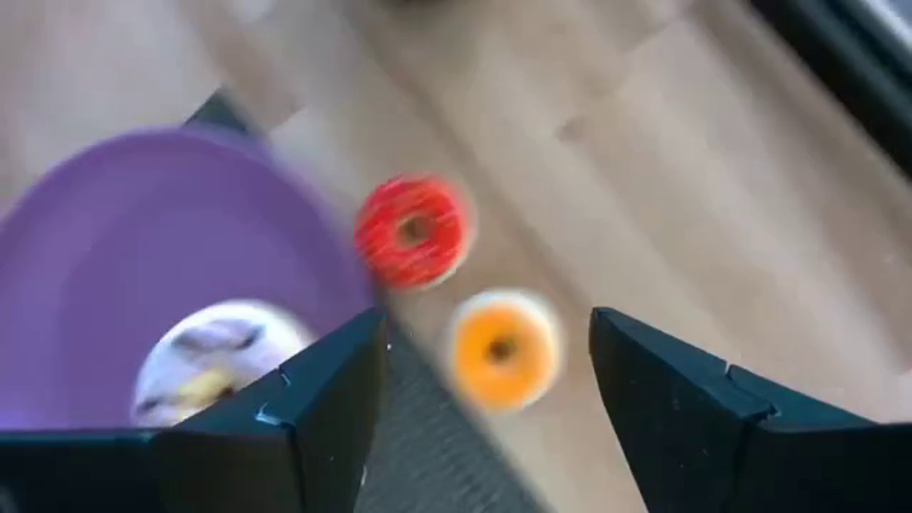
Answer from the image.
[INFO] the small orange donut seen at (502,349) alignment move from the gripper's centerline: right: 9 millimeters; down: 48 millimeters
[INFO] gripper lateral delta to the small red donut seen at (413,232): left: 28 millimeters
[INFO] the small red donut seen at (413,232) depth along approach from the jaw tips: 94 millimeters
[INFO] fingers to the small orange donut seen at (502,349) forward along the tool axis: 71 millimeters
